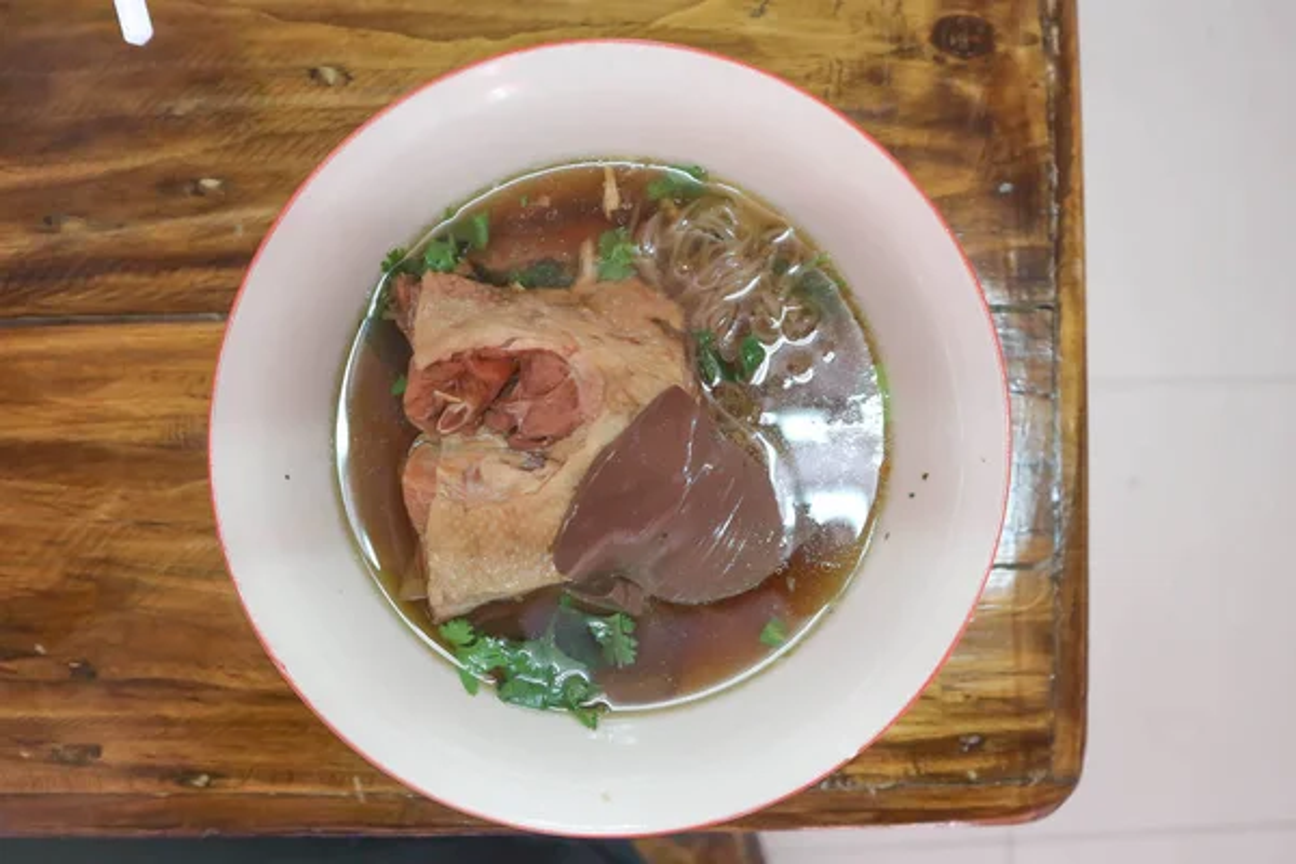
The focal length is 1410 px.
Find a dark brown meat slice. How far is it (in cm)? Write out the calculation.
Position in the image: (672, 510)
Edges: (569, 513), (776, 508)
Size in the image = sqrt((776 - 569)^2 + (513 - 508)^2) = 207 px
Actual size ≈ 5.3 cm
Distance = focal length * actual size / size in the image = 1410 * 5.3 / 207 = 36.1 cm
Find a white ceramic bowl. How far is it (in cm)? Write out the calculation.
Position in the image: (372, 638)
Edges: (210, 456), (1007, 424)
Size in the image = sqrt((1007 - 210)^2 + (456 - 424)^2) = 798 px
Actual size ≈ 18.8 cm
Distance = focal length * actual size / size in the image = 1410 * 18.8 / 798 = 33.2 cm
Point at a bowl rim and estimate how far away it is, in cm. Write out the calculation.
Position in the image: (869, 143)
Edges: (208, 409), (1011, 422)
Size in the image = sqrt((1011 - 208)^2 + (422 - 409)^2) = 803 px
Actual size ≈ 18.0 cm
Distance = focal length * actual size / size in the image = 1410 * 18.0 / 803 = 31.6 cm
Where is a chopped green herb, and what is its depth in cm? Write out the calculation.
Position in the image: (523, 670)
Edges: (441, 636), (599, 707)
Size in the image = sqrt((599 - 441)^2 + (707 - 636)^2) = 173 px
Actual size ≈ 4.6 cm
Distance = focal length * actual size / size in the image = 1410 * 4.6 / 173 = 37.5 cm
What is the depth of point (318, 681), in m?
0.329
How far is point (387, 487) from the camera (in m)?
0.381
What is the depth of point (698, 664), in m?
0.379
